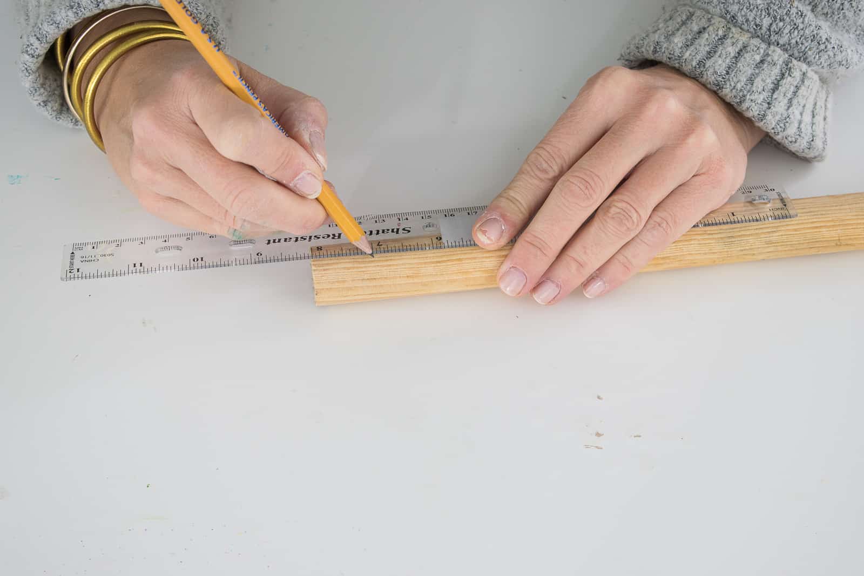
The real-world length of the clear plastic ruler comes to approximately 31 centimeters.
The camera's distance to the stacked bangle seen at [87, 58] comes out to 40 centimeters.
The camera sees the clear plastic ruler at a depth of 40 centimeters.
